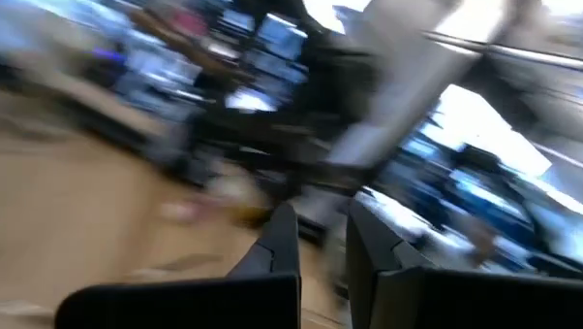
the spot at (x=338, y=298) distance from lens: 2.1 ft
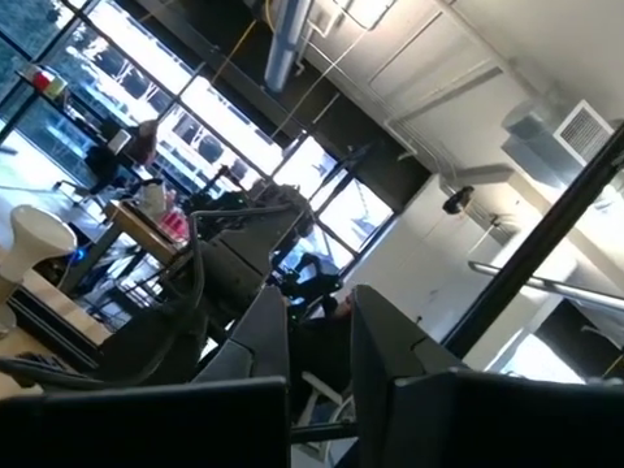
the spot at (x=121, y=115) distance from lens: 13.0 ft
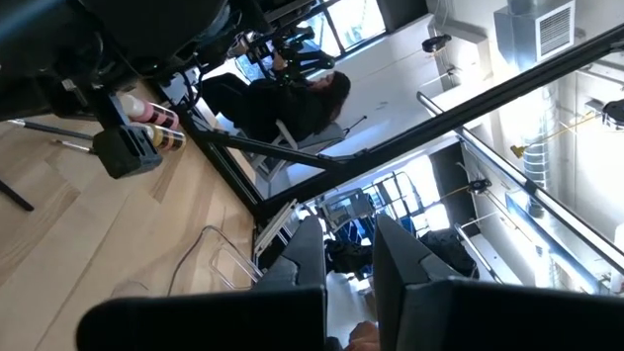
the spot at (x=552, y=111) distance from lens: 9.7 ft
